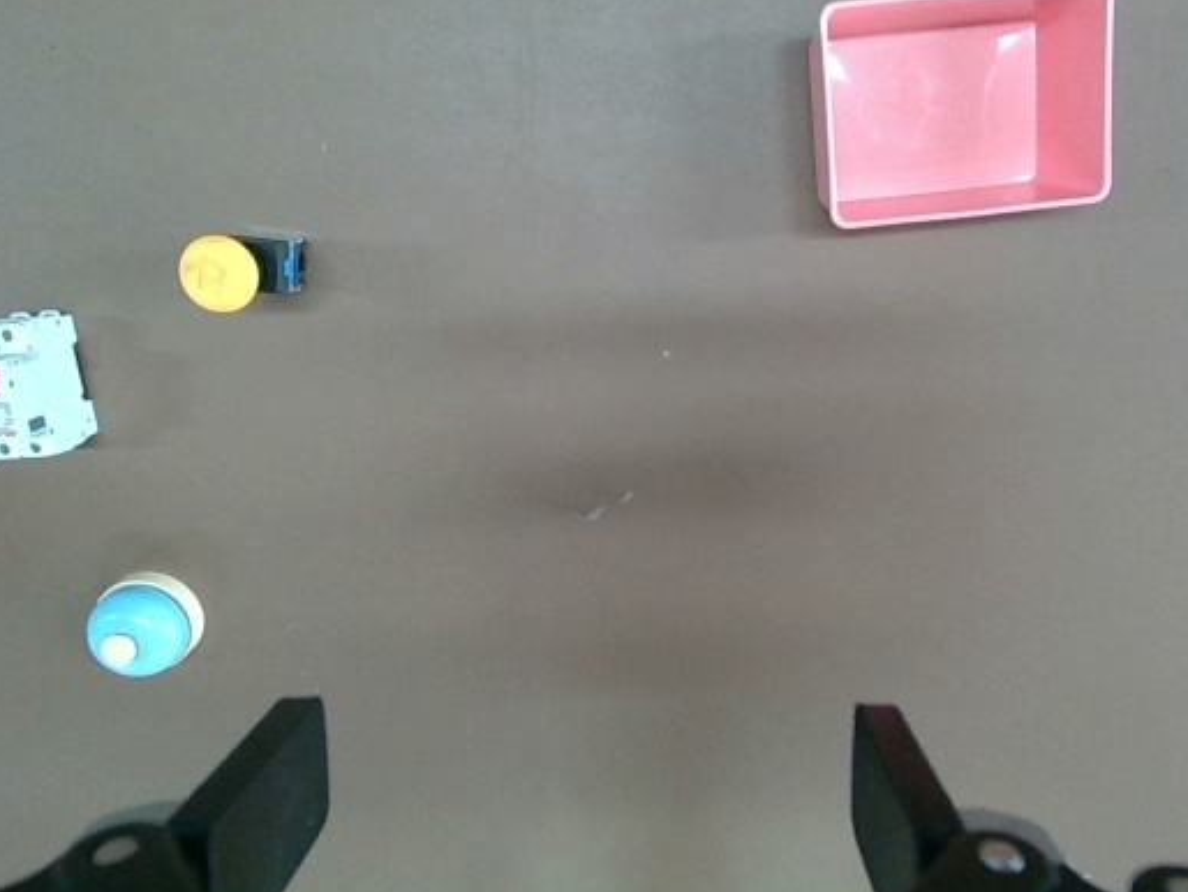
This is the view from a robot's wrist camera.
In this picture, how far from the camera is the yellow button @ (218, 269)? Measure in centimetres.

44.7 cm

